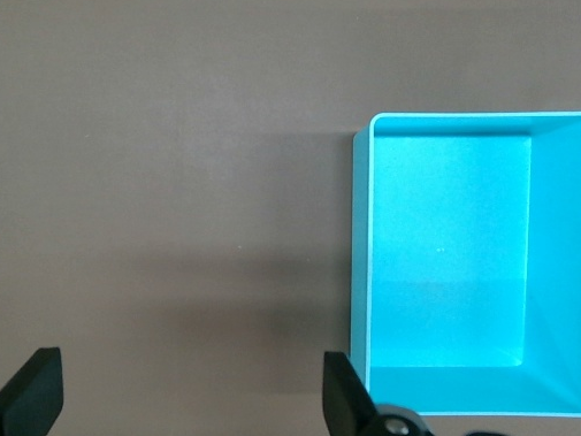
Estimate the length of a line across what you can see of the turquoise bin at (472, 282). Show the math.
Real span ≈ 32.2 cm
Edges: (471, 114), (471, 413)
Apparent span = 413 - 114 = 299 px
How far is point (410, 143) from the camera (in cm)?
55.3
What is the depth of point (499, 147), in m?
0.551
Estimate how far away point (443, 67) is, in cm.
54.9
